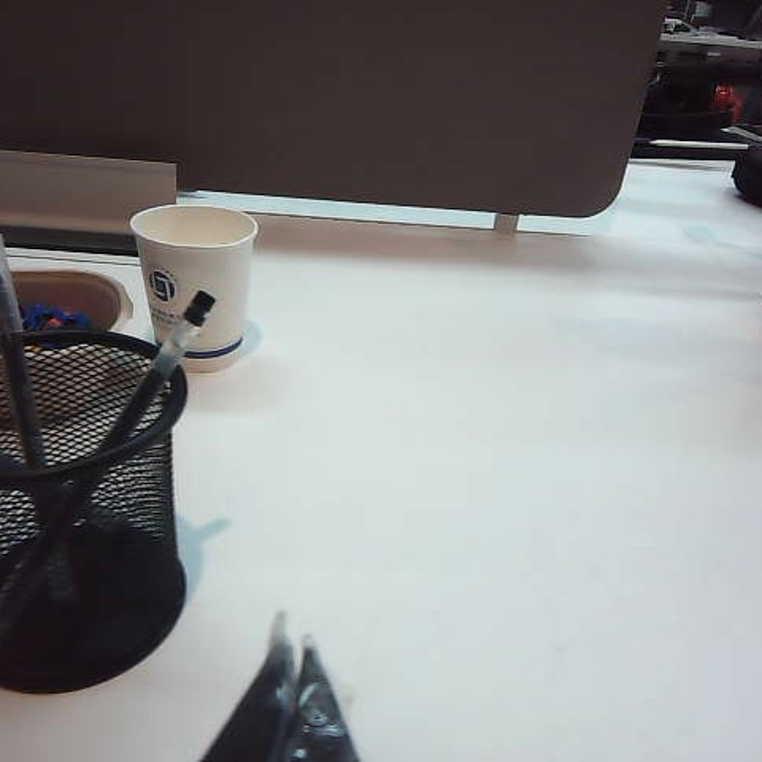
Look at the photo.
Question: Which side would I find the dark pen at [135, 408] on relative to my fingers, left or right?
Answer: left

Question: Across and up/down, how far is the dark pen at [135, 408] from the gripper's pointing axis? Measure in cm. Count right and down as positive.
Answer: (-7.1, 5.5)

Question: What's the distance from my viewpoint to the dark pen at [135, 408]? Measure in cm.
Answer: 24.6

